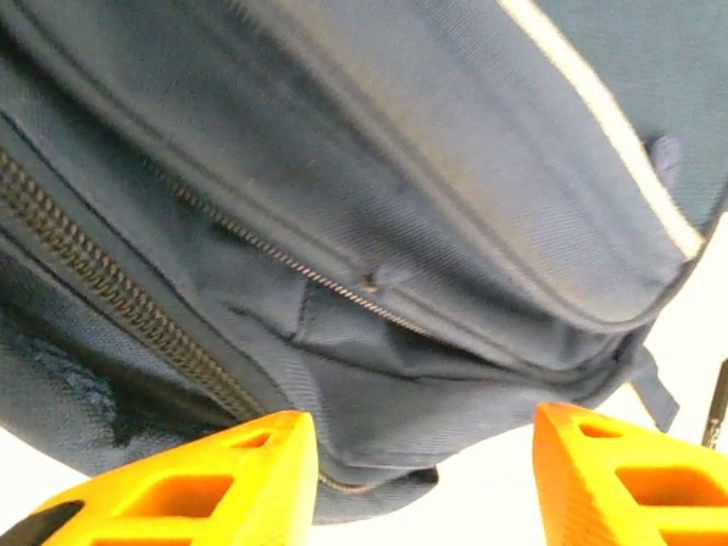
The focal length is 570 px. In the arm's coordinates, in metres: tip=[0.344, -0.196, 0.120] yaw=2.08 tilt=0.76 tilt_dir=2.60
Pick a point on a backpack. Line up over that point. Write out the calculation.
Backpack: pixel (377, 157)
Where the gripper would land: (272, 349)
Offset right in the picture ~ 0.018 m
Offset up in the picture ~ 0.046 m
Picture right, in the arm's axes = (cos(yaw), sin(yaw)) = (cos(2.08), sin(2.08)) = (-0.487, 0.873)
Picture up, in the arm's axes = (-sin(yaw), cos(yaw)) = (-0.873, -0.487)
Move = offset right * picture right + offset up * picture up = 0.018 * (-0.487, 0.873) + 0.046 * (-0.873, -0.487) = (-0.049, -0.007) m
Goal = tip + move = (0.344, -0.196) + (-0.049, -0.007) = (0.295, -0.203) m
Length of the move = sqrt((-0.049)**2 + (-0.007)**2) = 0.049 m
Lined up to begin with (within 0.02 m)? 0.049 >= 0.02, so no
